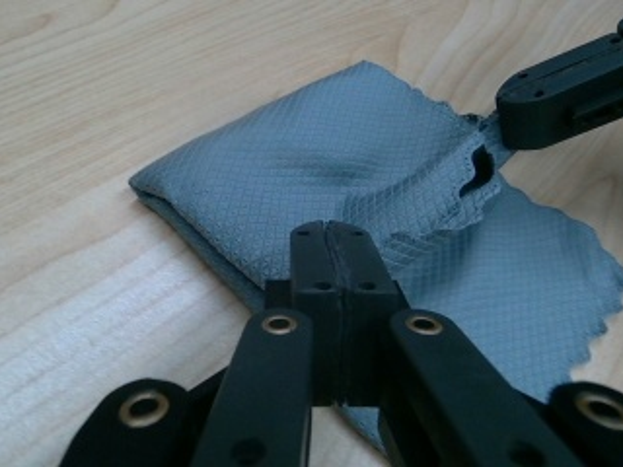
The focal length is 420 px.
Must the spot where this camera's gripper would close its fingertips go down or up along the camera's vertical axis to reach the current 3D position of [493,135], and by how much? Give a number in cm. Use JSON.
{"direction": "up", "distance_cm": 4.1}

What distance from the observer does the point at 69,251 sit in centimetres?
12.4

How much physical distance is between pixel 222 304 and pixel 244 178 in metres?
0.038

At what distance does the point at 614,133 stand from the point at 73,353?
10.56 inches

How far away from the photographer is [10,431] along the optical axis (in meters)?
0.096

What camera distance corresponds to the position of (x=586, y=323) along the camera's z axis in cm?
15.1

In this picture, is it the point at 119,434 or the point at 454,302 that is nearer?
the point at 119,434

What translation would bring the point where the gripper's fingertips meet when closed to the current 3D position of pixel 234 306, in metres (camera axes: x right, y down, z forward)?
(-0.025, 0.014, 0.011)

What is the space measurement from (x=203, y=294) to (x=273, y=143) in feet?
0.168

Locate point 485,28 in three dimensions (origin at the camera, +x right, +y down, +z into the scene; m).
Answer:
(0.107, -0.127, 0.267)

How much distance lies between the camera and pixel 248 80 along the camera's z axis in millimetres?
187

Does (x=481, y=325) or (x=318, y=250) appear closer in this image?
(x=318, y=250)

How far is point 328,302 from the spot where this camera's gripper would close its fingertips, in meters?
0.034

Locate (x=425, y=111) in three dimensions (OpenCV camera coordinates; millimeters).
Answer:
(42, -46, 161)

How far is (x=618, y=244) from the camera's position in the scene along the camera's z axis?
0.605ft

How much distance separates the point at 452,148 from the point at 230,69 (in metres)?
0.107

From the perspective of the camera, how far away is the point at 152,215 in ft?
0.453

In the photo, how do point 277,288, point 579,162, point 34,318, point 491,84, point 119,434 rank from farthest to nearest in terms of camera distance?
point 491,84, point 579,162, point 34,318, point 277,288, point 119,434

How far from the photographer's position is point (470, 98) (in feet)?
0.720

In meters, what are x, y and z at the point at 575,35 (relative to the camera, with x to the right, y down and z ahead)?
(0.174, -0.131, 0.289)

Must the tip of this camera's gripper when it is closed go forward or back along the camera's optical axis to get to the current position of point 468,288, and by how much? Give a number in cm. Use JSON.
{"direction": "forward", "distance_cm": 1.8}

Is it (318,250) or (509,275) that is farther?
(509,275)

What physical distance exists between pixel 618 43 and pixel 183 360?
0.167 m

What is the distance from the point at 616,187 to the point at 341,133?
147mm

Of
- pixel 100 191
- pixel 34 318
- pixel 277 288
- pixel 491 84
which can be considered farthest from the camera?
pixel 491 84

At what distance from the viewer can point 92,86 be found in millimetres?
164

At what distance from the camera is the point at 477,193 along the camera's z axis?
0.414ft
